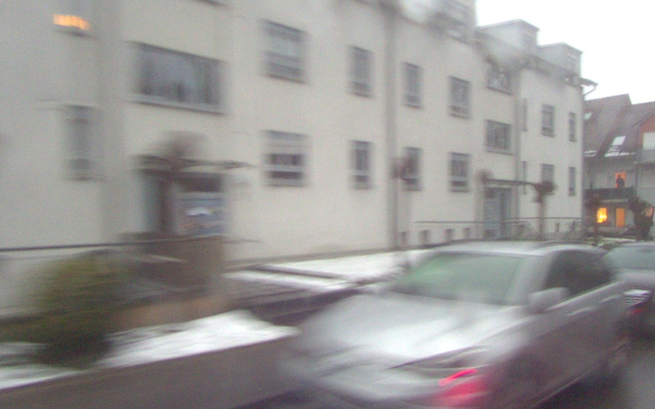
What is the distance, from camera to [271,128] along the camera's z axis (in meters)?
12.9

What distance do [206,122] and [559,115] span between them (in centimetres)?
1932

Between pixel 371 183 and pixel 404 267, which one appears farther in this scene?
pixel 371 183

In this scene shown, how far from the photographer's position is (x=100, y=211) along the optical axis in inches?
395

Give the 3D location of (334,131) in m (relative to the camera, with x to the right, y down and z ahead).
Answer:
(0.20, -2.04, 14.34)

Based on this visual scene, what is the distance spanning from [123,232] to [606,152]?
39.7 meters

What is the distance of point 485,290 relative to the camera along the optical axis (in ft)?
17.2

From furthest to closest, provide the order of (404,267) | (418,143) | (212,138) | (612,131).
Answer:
(612,131) > (418,143) > (212,138) > (404,267)

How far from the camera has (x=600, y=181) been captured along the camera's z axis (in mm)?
40347

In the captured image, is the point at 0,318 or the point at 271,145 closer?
the point at 0,318

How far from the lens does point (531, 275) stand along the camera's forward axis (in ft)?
13.2

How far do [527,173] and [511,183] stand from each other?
159 centimetres

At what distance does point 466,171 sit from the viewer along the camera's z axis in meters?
19.3

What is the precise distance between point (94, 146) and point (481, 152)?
14.5 metres

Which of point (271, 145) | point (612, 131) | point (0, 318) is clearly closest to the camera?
point (0, 318)

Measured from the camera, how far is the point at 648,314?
7167 mm

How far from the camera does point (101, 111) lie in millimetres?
10128

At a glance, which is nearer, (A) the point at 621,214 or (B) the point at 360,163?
(B) the point at 360,163

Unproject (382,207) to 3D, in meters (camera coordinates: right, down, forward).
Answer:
(1.76, 0.10, 15.63)

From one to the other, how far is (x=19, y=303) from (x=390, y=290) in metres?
3.70

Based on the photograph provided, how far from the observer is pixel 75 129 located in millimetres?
9977

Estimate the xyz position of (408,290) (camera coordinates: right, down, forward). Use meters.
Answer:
(0.77, 0.79, 4.59)

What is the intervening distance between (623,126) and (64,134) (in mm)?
44087
